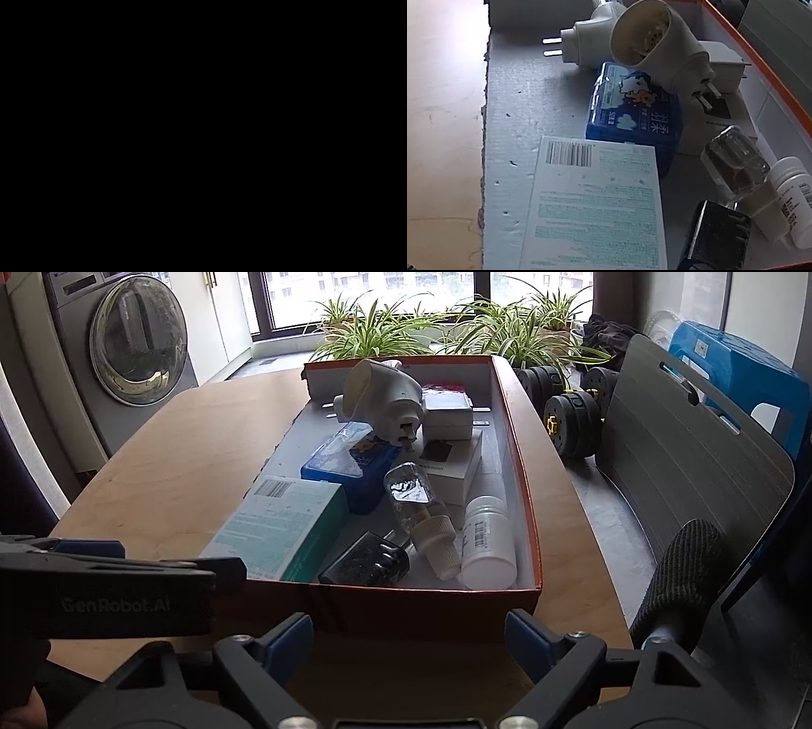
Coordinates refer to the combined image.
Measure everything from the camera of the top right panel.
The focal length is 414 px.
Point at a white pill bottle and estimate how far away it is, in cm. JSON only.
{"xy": [804, 200], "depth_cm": 21.5}
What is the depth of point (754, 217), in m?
0.23
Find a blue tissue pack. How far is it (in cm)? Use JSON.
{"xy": [636, 112], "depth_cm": 25.4}
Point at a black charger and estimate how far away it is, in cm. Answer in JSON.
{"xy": [715, 239], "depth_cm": 20.3}
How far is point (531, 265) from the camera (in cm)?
17.9
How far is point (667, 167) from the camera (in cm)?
25.4
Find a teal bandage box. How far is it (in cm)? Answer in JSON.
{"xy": [594, 212], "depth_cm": 19.9}
